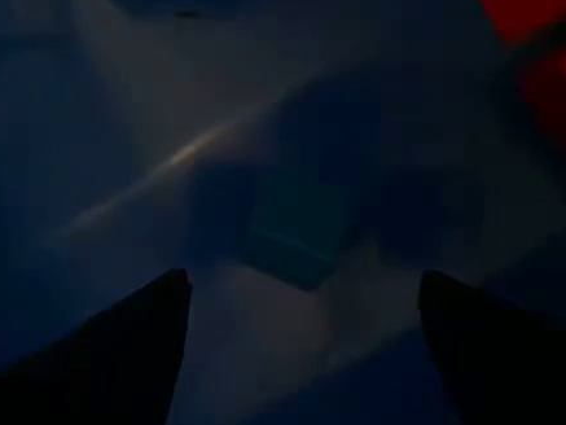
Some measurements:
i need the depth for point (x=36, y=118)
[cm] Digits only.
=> 15.7
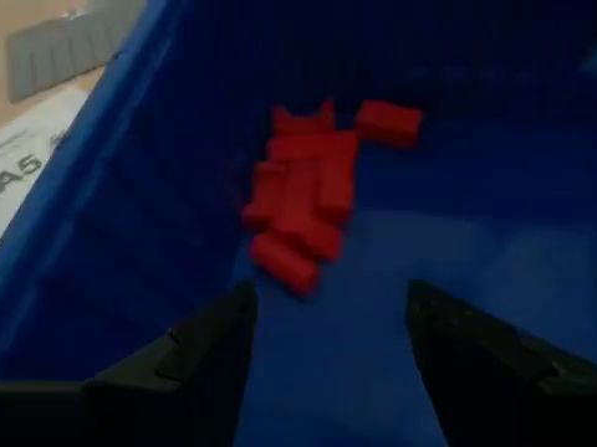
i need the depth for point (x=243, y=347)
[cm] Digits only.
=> 9.0
